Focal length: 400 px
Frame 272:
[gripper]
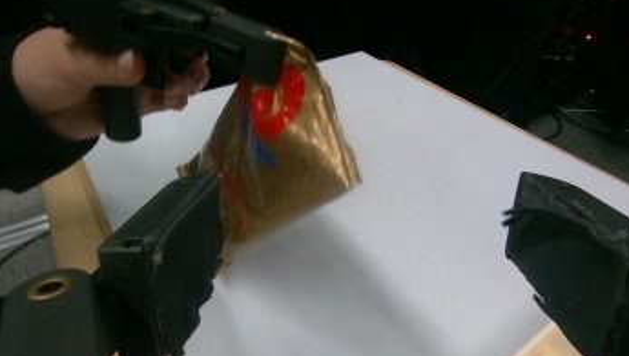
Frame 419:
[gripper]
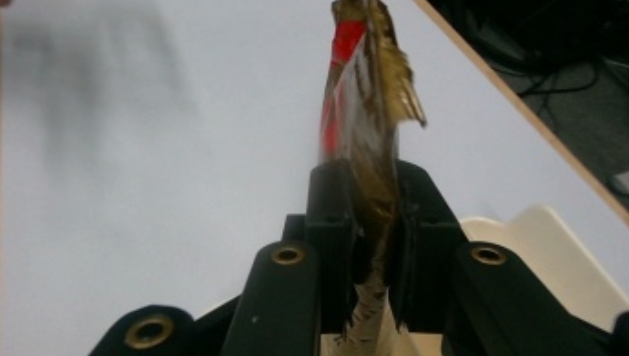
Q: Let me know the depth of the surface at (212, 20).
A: 0.475 m
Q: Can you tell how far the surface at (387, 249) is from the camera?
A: 0.089 m
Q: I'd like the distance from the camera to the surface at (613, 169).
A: 1.310 m
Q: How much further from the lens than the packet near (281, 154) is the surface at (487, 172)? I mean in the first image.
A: 0.256 m
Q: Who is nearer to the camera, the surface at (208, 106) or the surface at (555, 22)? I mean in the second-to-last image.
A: the surface at (208, 106)
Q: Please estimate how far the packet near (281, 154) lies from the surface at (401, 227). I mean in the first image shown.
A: 0.221 m
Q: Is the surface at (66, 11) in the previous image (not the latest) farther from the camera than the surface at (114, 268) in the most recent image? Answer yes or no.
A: no
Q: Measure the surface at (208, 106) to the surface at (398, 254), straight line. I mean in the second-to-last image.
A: 0.356 m
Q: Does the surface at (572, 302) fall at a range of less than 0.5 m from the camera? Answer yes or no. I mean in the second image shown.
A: yes
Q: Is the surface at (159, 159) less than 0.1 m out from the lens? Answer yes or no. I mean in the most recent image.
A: no
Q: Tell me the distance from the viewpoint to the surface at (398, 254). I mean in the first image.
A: 0.361 m
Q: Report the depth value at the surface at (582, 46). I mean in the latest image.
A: 1.557 m
